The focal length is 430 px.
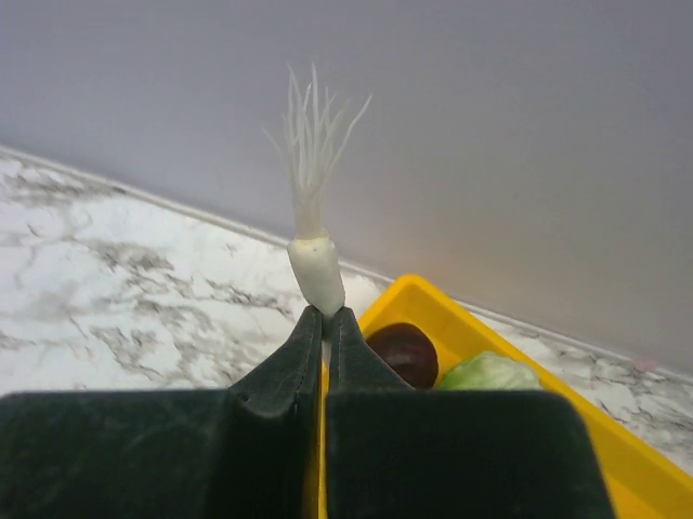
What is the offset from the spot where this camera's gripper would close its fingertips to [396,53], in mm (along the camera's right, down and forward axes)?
(39, -164, 143)

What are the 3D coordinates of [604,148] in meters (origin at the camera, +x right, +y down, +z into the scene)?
(0.181, -0.080, 0.298)

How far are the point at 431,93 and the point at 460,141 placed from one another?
46 mm

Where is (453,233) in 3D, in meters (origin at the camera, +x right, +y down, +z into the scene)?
(0.101, -0.028, 0.416)

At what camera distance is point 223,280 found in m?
0.473

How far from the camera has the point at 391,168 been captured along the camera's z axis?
1.232 feet

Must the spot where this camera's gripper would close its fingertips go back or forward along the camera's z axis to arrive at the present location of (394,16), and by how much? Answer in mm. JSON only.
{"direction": "forward", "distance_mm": 124}

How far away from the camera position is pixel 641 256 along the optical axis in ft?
1.190

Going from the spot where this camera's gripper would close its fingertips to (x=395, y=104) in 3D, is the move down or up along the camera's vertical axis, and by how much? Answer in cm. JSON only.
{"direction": "up", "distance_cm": 14.0}

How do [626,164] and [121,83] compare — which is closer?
[626,164]

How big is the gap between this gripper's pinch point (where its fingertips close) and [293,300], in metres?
0.325

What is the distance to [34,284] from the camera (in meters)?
0.449

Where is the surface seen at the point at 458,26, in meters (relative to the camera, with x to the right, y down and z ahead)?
(0.069, -0.148, 0.265)

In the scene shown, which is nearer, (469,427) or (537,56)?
(469,427)

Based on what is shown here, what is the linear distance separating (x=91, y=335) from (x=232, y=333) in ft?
0.457

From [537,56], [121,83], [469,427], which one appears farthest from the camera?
[121,83]

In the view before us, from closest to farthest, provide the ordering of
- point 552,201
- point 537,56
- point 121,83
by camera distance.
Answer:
point 537,56 → point 552,201 → point 121,83

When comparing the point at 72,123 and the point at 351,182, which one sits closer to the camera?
the point at 351,182

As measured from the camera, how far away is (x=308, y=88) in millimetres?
330

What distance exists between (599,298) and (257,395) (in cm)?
43.7

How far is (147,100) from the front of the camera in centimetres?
40.5

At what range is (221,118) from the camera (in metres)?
0.393

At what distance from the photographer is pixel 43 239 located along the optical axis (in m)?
0.479

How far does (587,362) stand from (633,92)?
0.304 meters

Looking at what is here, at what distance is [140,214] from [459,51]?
0.409m

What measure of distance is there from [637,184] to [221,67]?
337 millimetres

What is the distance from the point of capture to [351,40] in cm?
29.5
